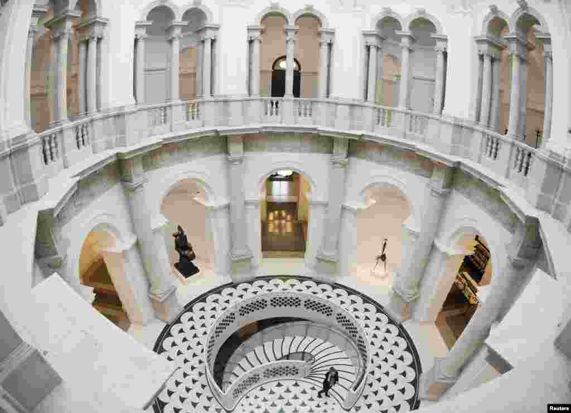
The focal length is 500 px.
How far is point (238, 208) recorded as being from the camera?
18.3m

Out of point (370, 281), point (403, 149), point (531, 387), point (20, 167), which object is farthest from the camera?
point (370, 281)

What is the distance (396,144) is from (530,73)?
789 cm

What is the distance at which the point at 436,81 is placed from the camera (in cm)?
1573

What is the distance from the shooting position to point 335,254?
62.1ft

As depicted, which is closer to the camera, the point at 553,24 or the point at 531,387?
the point at 531,387

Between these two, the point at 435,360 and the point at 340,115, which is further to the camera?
the point at 340,115

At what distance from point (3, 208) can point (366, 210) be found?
1436 cm

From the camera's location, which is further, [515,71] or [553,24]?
[515,71]

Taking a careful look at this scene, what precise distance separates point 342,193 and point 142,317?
8.09m

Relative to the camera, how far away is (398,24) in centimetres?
1784

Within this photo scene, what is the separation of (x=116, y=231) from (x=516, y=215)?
433 inches

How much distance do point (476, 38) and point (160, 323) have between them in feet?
43.1

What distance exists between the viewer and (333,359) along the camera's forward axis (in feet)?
55.2

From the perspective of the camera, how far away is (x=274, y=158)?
1812 cm

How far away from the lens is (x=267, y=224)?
82.1 feet

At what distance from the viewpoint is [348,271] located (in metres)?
19.4

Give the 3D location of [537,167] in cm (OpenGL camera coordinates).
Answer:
(532, 82, -1053)

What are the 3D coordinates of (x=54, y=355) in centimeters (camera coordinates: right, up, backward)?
(-252, -163, -545)

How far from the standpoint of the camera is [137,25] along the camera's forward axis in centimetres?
1490

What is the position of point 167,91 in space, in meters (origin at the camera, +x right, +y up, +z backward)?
(-4.73, 4.58, -19.95)

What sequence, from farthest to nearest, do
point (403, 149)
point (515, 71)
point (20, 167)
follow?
1. point (403, 149)
2. point (515, 71)
3. point (20, 167)

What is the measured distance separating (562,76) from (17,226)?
10802 mm
